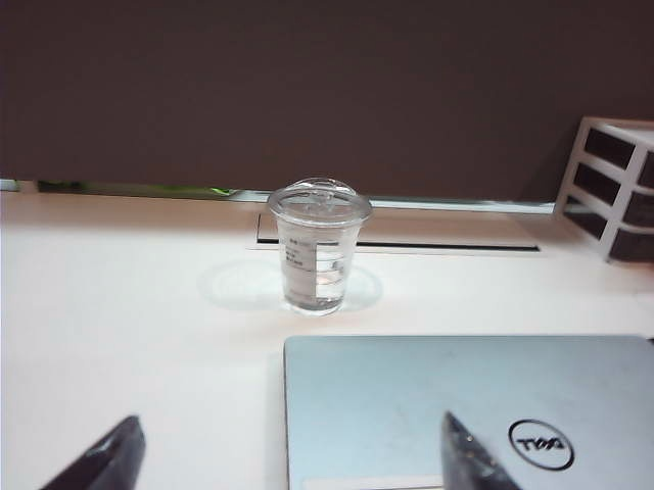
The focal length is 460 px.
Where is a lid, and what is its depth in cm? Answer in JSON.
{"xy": [323, 203], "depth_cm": 40.7}
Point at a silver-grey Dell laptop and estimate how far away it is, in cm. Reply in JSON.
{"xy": [559, 407], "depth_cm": 32.8}
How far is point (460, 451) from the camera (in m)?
0.085
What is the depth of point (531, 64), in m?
0.616
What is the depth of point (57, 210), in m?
0.597
